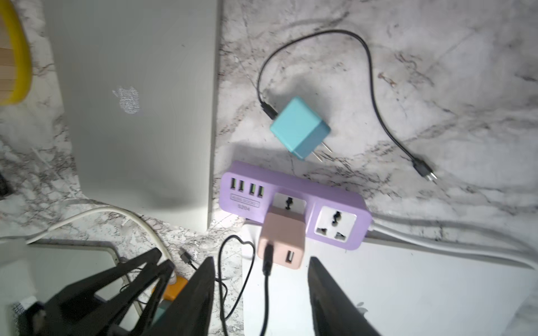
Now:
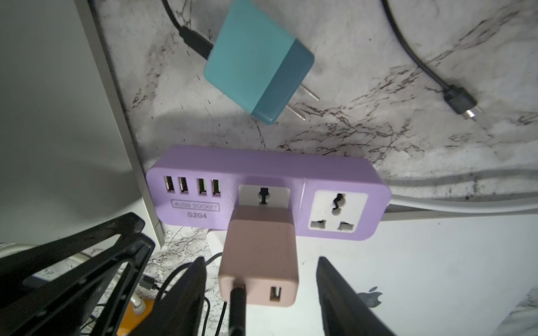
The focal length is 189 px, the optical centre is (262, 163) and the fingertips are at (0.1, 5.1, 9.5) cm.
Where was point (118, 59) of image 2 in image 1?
[220, 108]
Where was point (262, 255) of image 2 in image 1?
[285, 233]
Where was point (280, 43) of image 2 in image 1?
[313, 121]
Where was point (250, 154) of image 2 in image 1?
[284, 176]
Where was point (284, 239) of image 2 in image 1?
[299, 229]
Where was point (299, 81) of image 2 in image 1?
[321, 141]
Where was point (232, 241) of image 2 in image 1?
[268, 223]
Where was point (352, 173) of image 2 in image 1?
[348, 200]
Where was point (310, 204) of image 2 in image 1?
[318, 214]
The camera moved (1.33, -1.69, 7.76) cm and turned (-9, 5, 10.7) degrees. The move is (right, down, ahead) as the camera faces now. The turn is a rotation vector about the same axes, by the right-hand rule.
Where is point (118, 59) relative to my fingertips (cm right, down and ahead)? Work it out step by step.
In image 1: (220, 108)
Lens distortion: small
Without the rotation = (220, 108) rotated by (9, -5, -10.7) degrees = (186, 84)
Disparity in x = 186 - 118 = 68 px
Pixels from centre = 186 - 262 = -76 px
Depth = (focal length × move right - pixels from centre × move ahead) / disparity = (189 × 1.33 - (-76) × 7.76) / 68 = (251.37 - (-589.76)) / 68 = 841.13 / 68 = 12.4 cm
Right of the camera ≈ -9.5 cm
Down from the camera ≈ -6.4 cm
Offset = (right, down, depth) - fingertips = (-9.5, -6.4, 12.4) - (0.1, 5.1, 9.5) = (-9.6, -11.5, 2.9) cm
Is that point where the fingertips would close? no
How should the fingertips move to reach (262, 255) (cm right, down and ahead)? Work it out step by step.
In image 1: (285, 233)
Lens distortion: small
Without the rotation = (285, 233) rotated by (9, -5, -10.7) degrees = (277, 197)
Disparity in y = 197 - 255 = -58 px
Pixels from centre = 197 - 163 = 34 px
Depth = (focal length × move down - pixels from centre × move ahead) / disparity = (189 × (-1.69) - 34 × 7.76) / (-58) = (-319.41 - 263.84) / (-58) = -583.25 / (-58) = 10.1 cm
Right of the camera ≈ 0.0 cm
Down from the camera ≈ 4.6 cm
Offset = (right, down, depth) - fingertips = (0.0, 4.6, 10.1) - (0.1, 5.1, 9.5) = (-0.1, -0.5, 0.6) cm
Is that point where the fingertips would close? maybe
